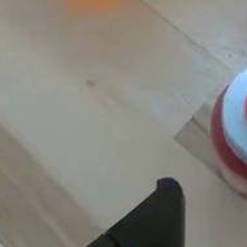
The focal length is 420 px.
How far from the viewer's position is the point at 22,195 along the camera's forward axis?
21.6cm

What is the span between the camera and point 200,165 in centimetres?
19.6

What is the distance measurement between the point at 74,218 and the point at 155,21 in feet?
0.345

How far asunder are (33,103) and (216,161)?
97mm

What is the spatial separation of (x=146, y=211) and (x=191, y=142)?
117 mm

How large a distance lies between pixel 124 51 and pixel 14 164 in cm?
7.7

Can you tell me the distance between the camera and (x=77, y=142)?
21.4cm

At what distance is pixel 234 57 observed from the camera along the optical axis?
0.666ft

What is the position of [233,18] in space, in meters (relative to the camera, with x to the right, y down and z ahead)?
(0.055, -0.053, 0.207)

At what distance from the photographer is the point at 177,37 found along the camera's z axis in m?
0.213

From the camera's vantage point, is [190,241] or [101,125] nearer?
[190,241]

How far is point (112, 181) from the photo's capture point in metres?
0.206

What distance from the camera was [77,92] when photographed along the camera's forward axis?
220mm

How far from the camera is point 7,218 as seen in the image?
21.6 centimetres

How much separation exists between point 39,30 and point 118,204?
100 millimetres

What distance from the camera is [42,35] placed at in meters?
0.231

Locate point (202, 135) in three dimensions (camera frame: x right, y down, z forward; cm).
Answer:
(3.8, 0.6, 19.9)

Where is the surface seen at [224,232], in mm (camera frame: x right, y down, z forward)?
(46, 49, 187)

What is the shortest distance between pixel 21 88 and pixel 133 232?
0.538ft

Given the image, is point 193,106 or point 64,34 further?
point 64,34

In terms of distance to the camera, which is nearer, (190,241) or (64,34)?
(190,241)
